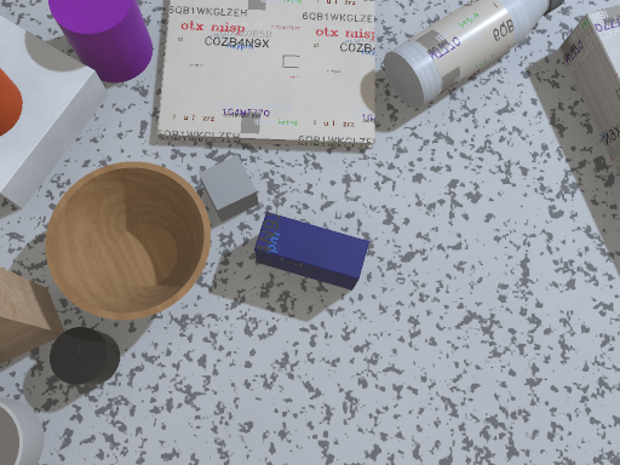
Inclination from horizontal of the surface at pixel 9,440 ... 0°
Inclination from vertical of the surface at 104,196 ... 26°
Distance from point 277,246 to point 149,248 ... 3.6 inches
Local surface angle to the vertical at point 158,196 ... 28°
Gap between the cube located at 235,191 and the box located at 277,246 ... 0.7 inches
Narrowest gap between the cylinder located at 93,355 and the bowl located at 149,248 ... 0.6 inches
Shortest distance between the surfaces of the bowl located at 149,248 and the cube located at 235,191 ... 0.5 inches
